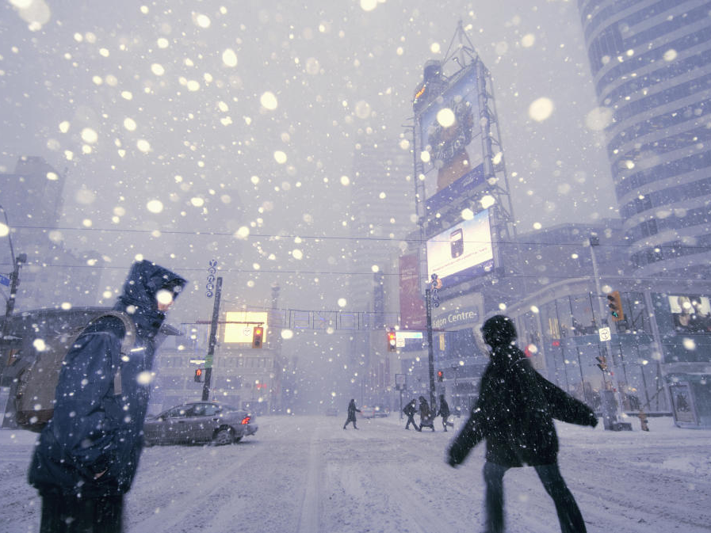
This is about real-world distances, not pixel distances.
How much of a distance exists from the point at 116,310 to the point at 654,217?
212 feet

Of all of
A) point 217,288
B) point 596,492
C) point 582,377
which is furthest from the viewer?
point 582,377

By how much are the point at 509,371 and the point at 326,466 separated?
636cm

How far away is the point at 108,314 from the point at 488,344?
8.97 ft

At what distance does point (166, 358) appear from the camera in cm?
7832

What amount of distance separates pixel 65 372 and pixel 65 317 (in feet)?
69.7

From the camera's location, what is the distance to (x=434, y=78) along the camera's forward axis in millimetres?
64631

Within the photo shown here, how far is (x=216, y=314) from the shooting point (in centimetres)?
2337

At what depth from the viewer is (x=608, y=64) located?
60.4 m

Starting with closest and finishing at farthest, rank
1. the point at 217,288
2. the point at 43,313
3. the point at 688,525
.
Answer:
the point at 688,525
the point at 43,313
the point at 217,288

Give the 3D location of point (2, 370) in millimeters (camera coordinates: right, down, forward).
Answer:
(-16115, 4745, 16927)

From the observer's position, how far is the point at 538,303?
37612 mm

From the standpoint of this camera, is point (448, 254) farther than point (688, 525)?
Yes

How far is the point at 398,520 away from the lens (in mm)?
4388

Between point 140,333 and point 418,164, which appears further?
point 418,164

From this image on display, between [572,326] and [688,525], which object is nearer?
[688,525]

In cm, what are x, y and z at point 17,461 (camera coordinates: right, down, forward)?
(-757, 436, 829)

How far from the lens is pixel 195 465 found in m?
8.25

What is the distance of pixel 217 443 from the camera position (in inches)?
492

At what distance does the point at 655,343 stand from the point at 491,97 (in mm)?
36620

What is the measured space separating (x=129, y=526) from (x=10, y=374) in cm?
1886

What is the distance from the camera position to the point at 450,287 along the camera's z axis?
51.0 m

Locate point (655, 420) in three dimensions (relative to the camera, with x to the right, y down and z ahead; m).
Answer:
(18.16, 9.37, 22.83)
